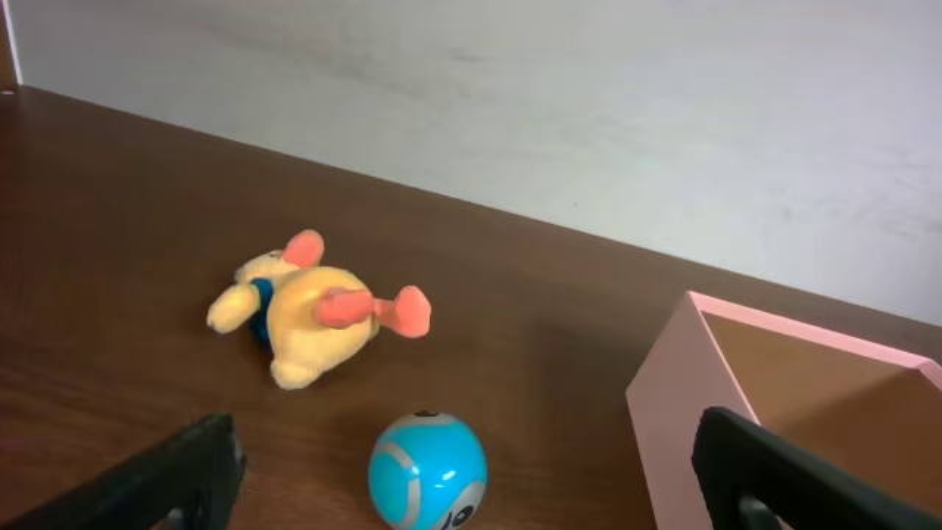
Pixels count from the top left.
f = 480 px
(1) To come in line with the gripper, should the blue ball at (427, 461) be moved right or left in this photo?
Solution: right
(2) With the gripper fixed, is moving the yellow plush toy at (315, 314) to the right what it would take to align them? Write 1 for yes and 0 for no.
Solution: 1
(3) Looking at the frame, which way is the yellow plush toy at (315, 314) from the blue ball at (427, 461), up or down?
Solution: up
